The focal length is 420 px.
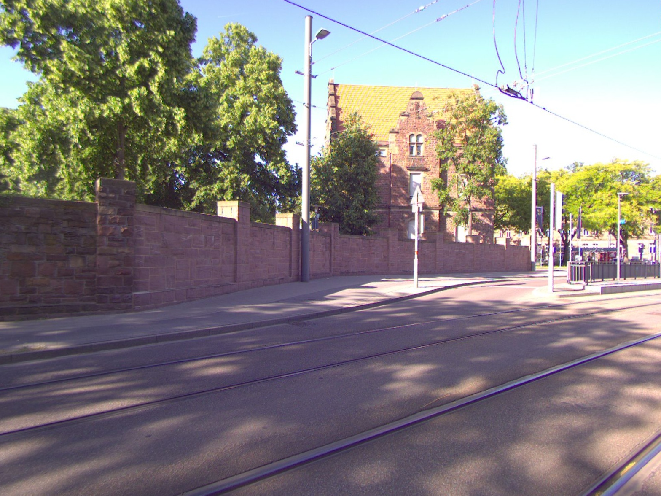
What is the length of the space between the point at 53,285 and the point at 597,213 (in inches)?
2093

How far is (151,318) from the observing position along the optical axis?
26.1 ft

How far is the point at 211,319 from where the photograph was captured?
26.6 ft

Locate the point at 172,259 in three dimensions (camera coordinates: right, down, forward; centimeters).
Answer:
(-393, 27, 1013)

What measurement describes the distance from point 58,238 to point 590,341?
10.1m

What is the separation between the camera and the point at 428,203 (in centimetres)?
4396

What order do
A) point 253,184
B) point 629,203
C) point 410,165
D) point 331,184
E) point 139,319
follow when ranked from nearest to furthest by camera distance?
point 139,319 → point 331,184 → point 253,184 → point 410,165 → point 629,203

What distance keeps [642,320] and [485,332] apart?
437cm

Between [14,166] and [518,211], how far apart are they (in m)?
59.8

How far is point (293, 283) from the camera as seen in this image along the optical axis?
14725 mm

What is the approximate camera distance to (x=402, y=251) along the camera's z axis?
2563 cm

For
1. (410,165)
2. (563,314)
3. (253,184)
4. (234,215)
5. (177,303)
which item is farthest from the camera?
(410,165)

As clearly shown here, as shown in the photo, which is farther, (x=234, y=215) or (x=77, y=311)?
(x=234, y=215)

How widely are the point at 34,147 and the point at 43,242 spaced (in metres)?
8.32

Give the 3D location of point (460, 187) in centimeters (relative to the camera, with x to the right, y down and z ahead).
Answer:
(1179, -525, 3852)

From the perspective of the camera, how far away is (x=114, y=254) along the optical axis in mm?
8671

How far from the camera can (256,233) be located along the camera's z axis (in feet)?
46.5

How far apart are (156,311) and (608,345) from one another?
8.54 meters

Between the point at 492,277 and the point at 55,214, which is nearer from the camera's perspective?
the point at 55,214

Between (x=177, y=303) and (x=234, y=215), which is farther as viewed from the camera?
(x=234, y=215)

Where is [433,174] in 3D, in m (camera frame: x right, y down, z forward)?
(9.79, -6.73, 40.44)

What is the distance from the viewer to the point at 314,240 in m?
19.4

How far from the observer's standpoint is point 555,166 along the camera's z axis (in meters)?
62.2
